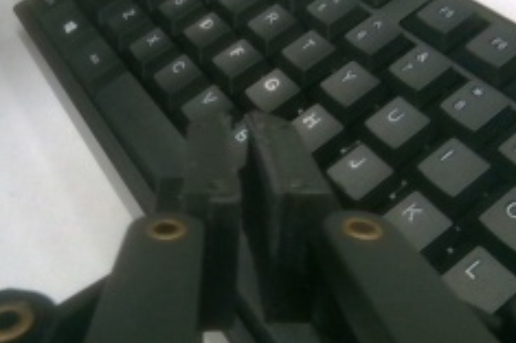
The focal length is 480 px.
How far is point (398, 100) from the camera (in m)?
0.140
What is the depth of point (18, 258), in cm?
16.1
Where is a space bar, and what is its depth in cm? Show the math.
Location: (148, 135)
Opposite edges: (124, 144), (164, 117)
Apparent size = sqrt((164 - 124)^2 + (144 - 117)^2) = 48 px
Real size ≈ 1.6 cm
Distance = focal length * real size / apparent size = 480 * 1.6 / 48 = 16.0 cm
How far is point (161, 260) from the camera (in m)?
0.061
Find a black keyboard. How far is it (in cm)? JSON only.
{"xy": [242, 12], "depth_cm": 17.5}
